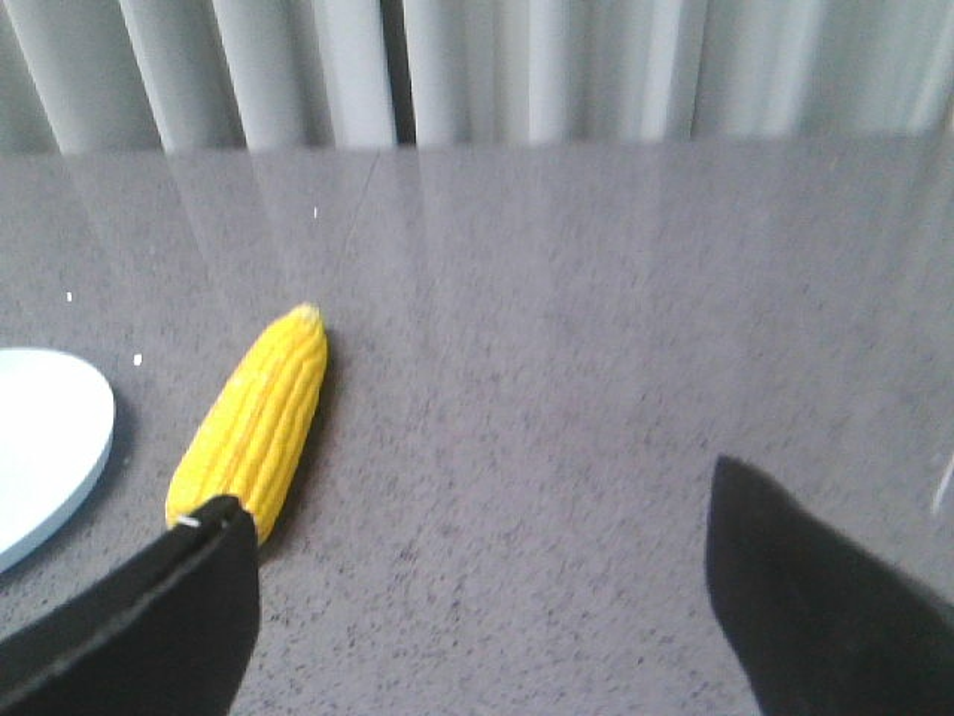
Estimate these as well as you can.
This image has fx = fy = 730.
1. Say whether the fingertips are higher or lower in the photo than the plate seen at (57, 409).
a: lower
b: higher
a
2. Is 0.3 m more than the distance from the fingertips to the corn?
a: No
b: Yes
b
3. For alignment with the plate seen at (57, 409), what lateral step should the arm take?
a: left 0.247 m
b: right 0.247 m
a
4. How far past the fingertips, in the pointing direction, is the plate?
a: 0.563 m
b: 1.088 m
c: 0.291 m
c
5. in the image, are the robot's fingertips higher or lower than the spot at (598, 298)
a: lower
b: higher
a
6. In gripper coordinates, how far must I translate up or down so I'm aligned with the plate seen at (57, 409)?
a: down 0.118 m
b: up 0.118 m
a
